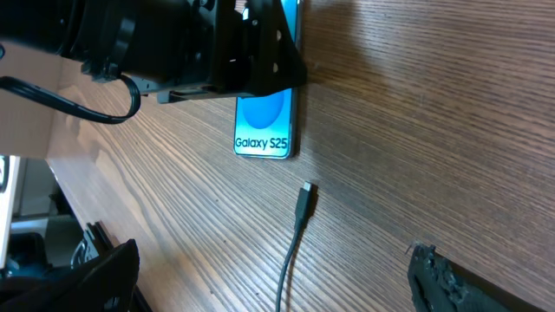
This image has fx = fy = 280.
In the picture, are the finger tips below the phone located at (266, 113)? Yes.
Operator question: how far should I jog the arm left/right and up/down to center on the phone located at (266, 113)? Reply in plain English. Slide 8 mm left and 2 mm up.
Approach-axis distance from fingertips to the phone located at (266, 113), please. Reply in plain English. Approx. 169 mm.
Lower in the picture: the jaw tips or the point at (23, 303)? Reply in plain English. The point at (23, 303) is lower in the picture.
